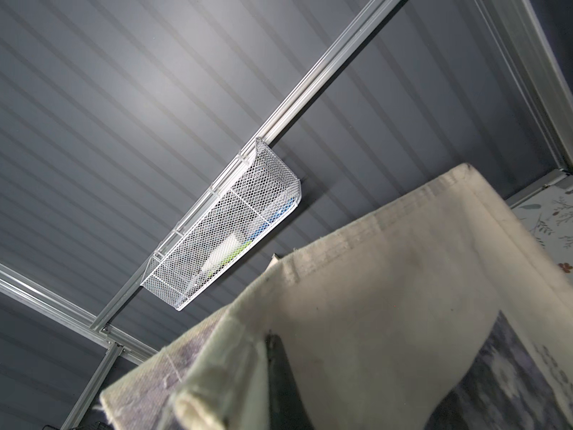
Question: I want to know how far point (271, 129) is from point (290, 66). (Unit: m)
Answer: Approximately 0.105 metres

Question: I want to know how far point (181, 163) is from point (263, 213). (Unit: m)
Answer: Approximately 0.216 metres

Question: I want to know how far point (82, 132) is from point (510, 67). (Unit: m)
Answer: Approximately 0.800 metres

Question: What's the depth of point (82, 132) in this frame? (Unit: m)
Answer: Approximately 0.463 metres

